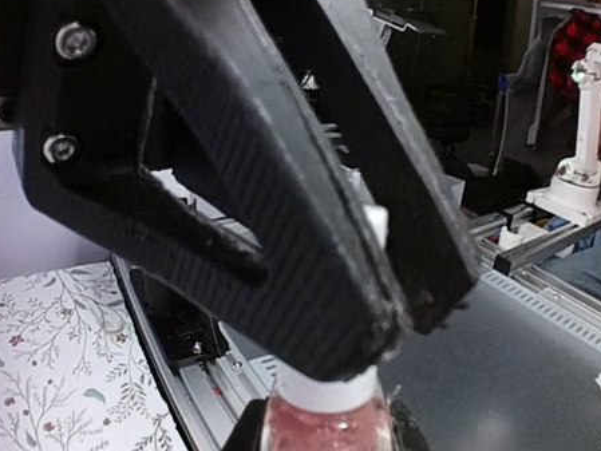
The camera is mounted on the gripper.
- how far apart point 145,7 and point 443,217
Measure in cm.
= 4.8
- Is the distance from the camera to point 59,337 smaller than the distance from the camera to point 443,234?
= Nope
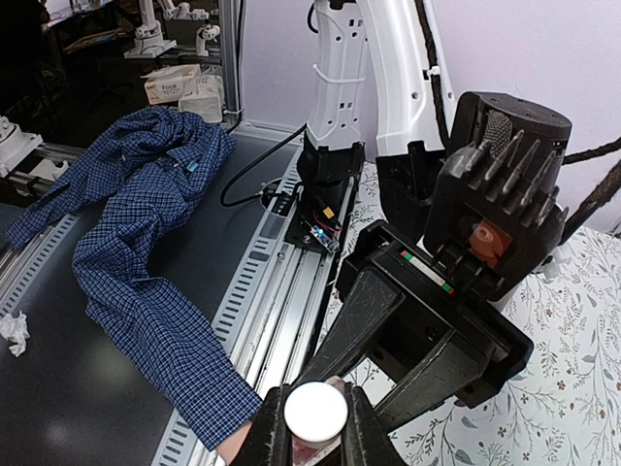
- how far apart point 127,244 and point 577,127
Measure in cm.
= 83.6
- Is the distance from the camera to point 127,244 smaller than the distance from the camera to point 577,127?
= Yep
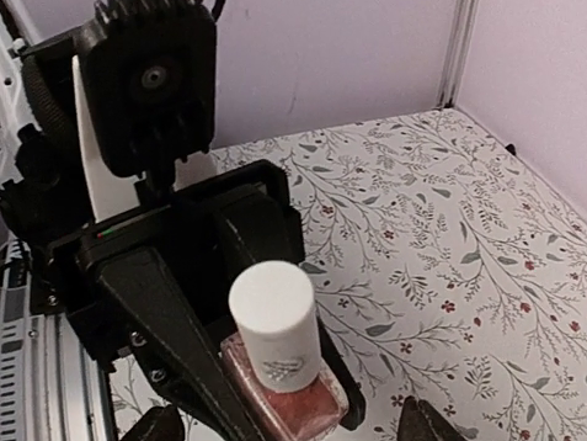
- how far apart point 339,11 and point 96,341
Measure in cm.
= 66.5
- Is the distance from the camera to point 37,421 smaller than the distance from the camera to point 96,341?
= Nope
